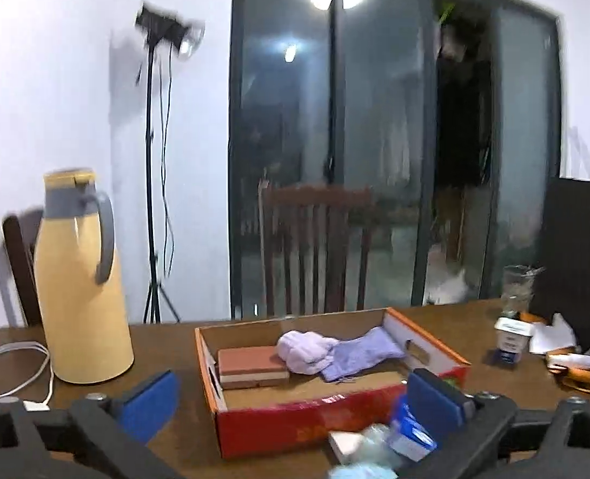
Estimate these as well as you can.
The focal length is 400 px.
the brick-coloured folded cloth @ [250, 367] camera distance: 56 cm
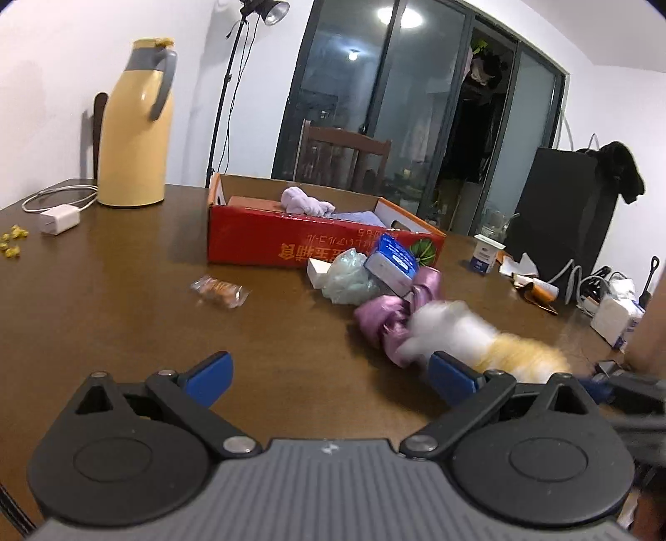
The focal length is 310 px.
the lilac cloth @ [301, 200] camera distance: 49 cm
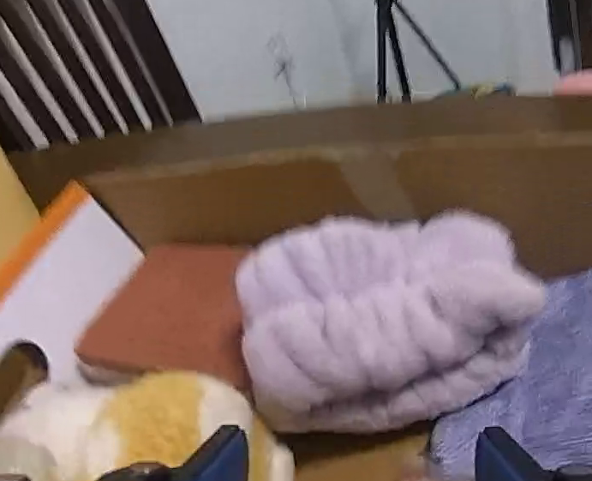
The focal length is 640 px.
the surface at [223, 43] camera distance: 130 cm
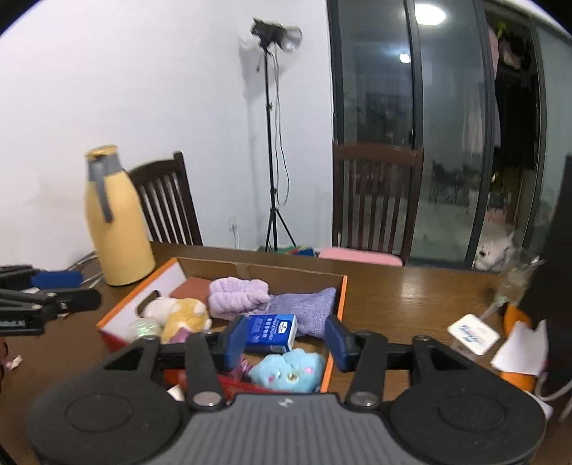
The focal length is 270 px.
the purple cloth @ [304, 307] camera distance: 40 cm
